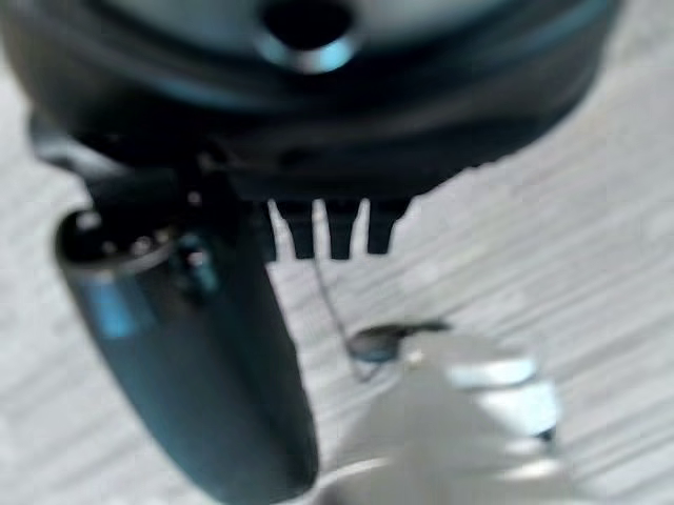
<question>How far does the camera sit from the spot at pixel x=67, y=421 (m)? A rough figure will do. Digits only.</question>
<answer>0.78</answer>
<question>Please report the distance between the lens and the spot at pixel x=668, y=289. [m] A rough figure will do. Digits only.</question>
<answer>0.56</answer>
<question>Check whether the distance from the camera to the spot at pixel x=209, y=424 exceeds 0.029 m. Write 1 for yes and 0 for no.</question>
<answer>1</answer>
<question>Quick sanity check: the spot at pixel x=647, y=208 more than 0.27 m out from the camera? Write 1 for yes and 0 for no.</question>
<answer>1</answer>
<question>Is the spot at pixel x=440, y=435 nearer the camera than the spot at pixel x=544, y=256, or is it the reverse?</question>
<answer>spot at pixel x=440, y=435</answer>
<question>Length of the straight line joining the spot at pixel x=209, y=424 and the spot at pixel x=668, y=289 (m)? A rough figure will do. Digits only.</question>
<answer>0.80</answer>
